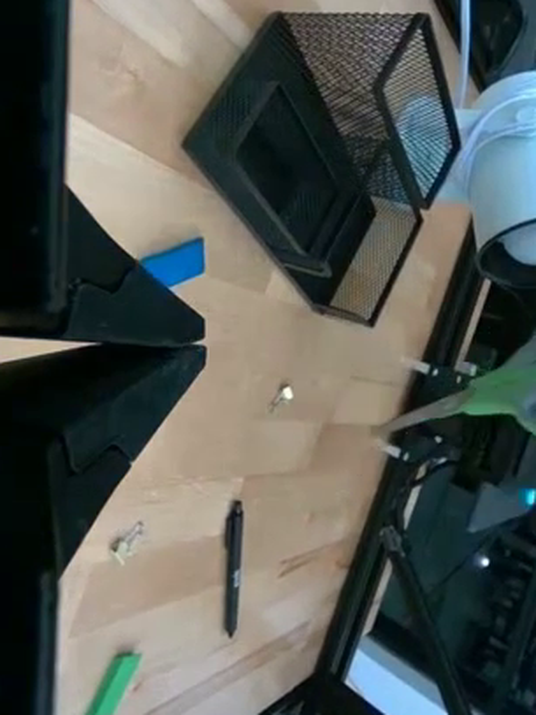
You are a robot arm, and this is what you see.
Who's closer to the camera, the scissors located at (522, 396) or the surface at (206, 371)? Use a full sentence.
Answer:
Comparing the scissors located at (522, 396) with the surface at (206, 371), the nearer to the camera is the scissors located at (522, 396).
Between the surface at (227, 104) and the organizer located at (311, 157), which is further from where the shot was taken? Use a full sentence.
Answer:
Given the organizer located at (311, 157) and the surface at (227, 104), the farther one from the lens is the organizer located at (311, 157).
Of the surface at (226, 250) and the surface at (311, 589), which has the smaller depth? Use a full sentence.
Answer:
Of the surface at (226, 250) and the surface at (311, 589), the one in front from the camera's view is the surface at (226, 250).
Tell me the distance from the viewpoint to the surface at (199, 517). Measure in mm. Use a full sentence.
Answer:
In this image, the depth of the surface at (199, 517) is roughly 434mm.
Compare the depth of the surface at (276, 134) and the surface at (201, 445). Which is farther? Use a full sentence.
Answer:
As for the surface at (276, 134) and the surface at (201, 445), the farther away is the surface at (201, 445).
